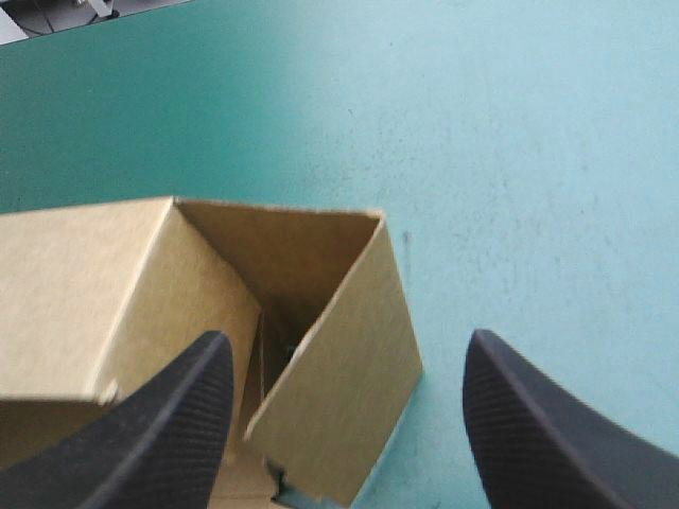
Aligning the TCP with the box near [111, 285] requires a shift to the left.
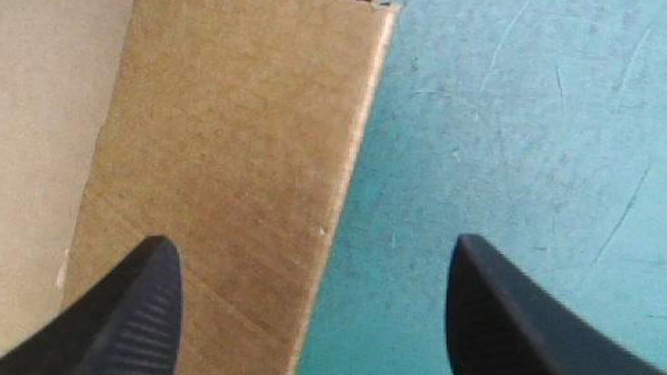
Aligning the TCP with the box near [39, 47] requires a shift to the left.
